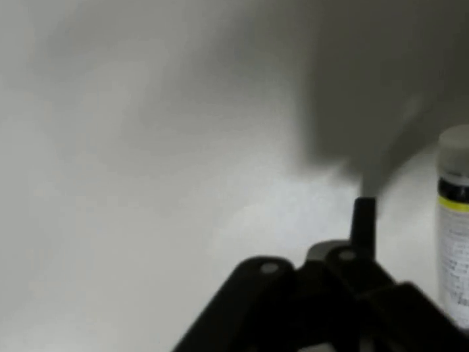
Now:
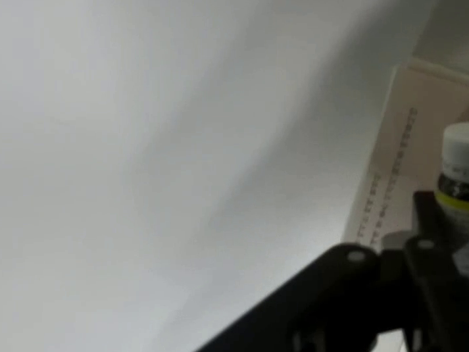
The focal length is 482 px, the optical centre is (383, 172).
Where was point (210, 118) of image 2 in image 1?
[20, 302]
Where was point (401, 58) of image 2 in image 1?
hidden
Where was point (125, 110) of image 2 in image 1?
out of view
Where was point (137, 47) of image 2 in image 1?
out of view
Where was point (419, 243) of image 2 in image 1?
on the gripper
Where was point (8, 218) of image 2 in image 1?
out of view
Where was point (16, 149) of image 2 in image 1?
out of view
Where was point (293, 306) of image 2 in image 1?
on the gripper
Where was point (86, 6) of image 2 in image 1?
out of view
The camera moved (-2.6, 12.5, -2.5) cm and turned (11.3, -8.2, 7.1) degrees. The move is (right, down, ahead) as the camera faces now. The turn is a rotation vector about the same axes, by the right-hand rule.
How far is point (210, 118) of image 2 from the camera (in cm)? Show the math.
Same point in image 1: (20, 302)
Lens distortion: small
Without the rotation = (20, 302) rotated by (-11.3, 8.2, -7.1) degrees = (118, 434)
Parallax in y = 434 − 118 = 316 px
Pixels from centre = 434 − 172 = 262 px
Depth = (focal length × move down − pixels from centre × move ahead) / parallax = (482 × 12.5 − 262 × (-2.5)) / 316 = (6025 − (-655)) / 316 = 6680 / 316 = 21.1 cm
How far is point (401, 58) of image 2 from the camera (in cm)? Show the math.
Same point in image 1: hidden, so can't triangulate
Depth ≈ 20.3 cm
